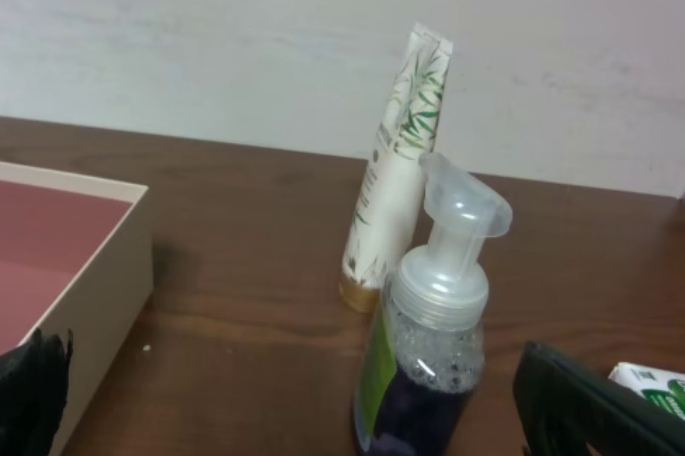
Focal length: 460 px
| the green packet left-right relation to gripper | right |
| approach-axis distance from the jaw tips to the white leaf-printed tube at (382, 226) | 213 mm |
| sideways alignment to the white leaf-printed tube | 64 mm right |
